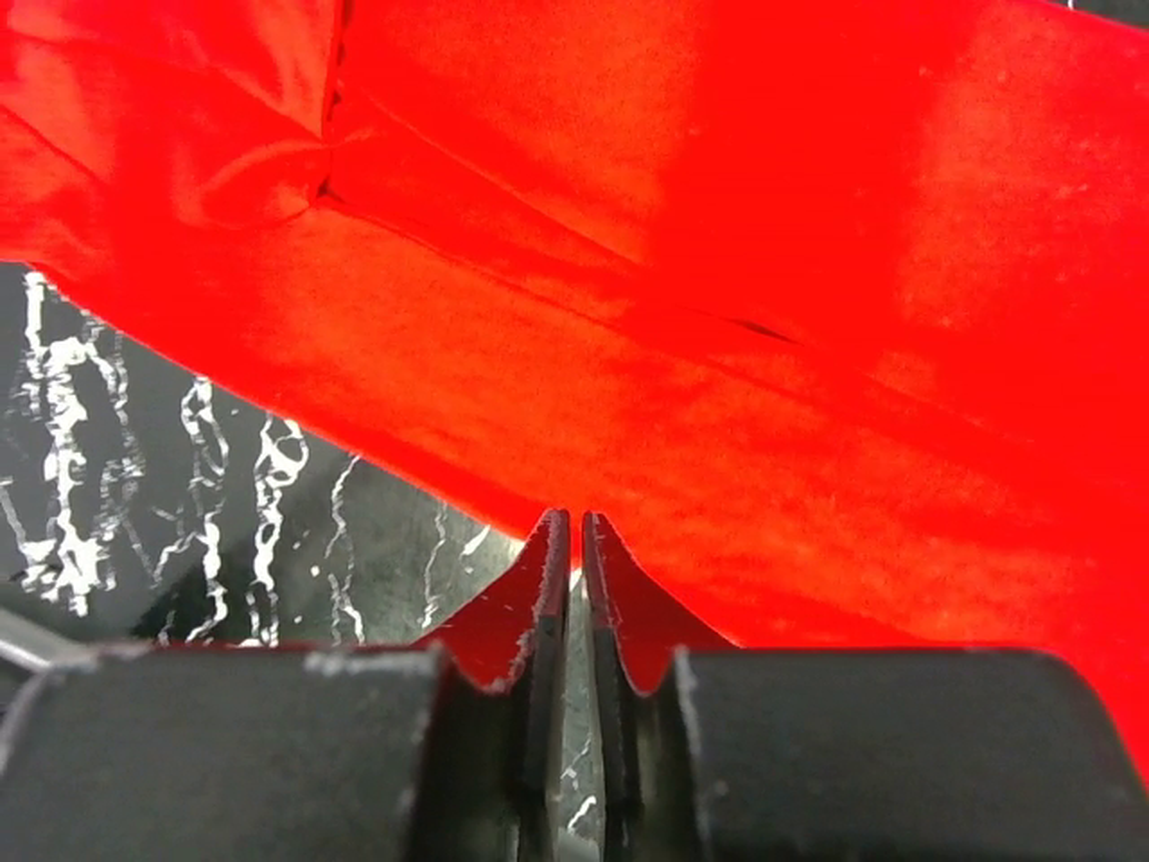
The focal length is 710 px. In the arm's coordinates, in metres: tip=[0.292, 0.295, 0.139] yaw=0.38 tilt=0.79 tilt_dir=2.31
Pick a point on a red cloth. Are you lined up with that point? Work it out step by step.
Red cloth: pixel (496, 241)
Going straight down, the gripper lands at: (687, 446)
Error right in the image ≈ -0.072 m
Error up in the image ≈ 0.077 m
Image right, in the arm's axes = (cos(yaw), sin(yaw)) = (cos(0.38), sin(0.38)) = (0.929, 0.371)
Image up, in the arm's axes = (-sin(yaw), cos(yaw)) = (-0.371, 0.929)
Move = error right · image right + error up · image up = -0.072 · (0.929, 0.371) + 0.077 · (-0.371, 0.929) = (-0.095, 0.045) m
New position = tip + move = (0.292, 0.295) + (-0.095, 0.045) = (0.197, 0.340) m
Length of the move = √((-0.095)² + 0.045²) = 0.105 m
Lined up (within 0.02 m)? 0.105 ≥ 0.02, so no
